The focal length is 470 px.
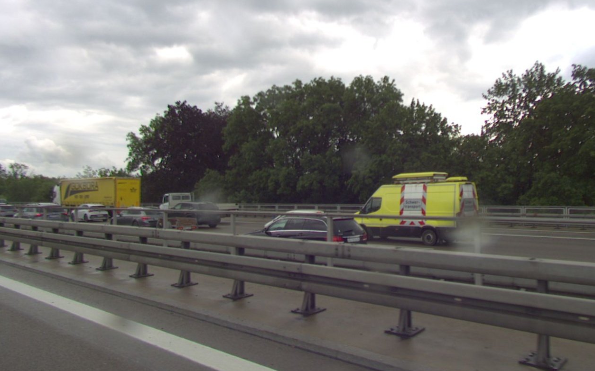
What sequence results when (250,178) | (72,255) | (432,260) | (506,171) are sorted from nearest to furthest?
(72,255), (432,260), (506,171), (250,178)

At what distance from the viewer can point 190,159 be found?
71.0 m

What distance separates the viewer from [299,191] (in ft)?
190

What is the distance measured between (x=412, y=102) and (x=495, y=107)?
9169 millimetres

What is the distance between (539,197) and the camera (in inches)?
1503

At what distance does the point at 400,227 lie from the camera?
20133 mm

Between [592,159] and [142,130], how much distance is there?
67.0m

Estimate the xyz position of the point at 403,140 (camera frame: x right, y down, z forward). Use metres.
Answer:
(9.83, -4.01, 43.35)

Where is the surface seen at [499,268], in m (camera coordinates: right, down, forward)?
(5.63, 2.25, 12.78)

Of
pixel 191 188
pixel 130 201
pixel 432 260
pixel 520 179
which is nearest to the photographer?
pixel 432 260

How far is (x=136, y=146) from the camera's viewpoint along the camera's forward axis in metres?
81.2

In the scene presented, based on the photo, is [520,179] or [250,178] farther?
[250,178]

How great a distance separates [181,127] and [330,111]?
1180 inches

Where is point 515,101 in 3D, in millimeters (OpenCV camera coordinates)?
(22008, -8259, 46451)

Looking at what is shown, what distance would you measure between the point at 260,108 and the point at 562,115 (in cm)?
3346

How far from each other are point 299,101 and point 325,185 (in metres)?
14.1

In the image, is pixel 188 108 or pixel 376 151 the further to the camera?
pixel 188 108

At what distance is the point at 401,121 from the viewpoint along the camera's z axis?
148ft

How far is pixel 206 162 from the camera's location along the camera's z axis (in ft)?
244

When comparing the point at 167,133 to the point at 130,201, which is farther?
the point at 167,133

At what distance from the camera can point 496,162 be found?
4320 centimetres

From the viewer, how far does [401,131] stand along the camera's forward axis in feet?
152

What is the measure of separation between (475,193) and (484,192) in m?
0.95
